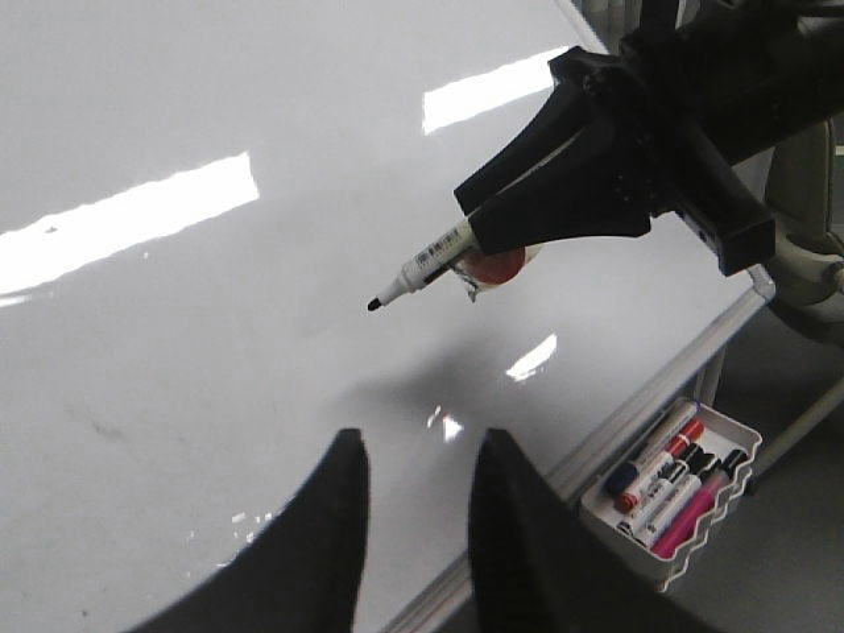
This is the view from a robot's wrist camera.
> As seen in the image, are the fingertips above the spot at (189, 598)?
yes
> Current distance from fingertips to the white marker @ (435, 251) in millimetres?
176 mm
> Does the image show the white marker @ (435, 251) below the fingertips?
no
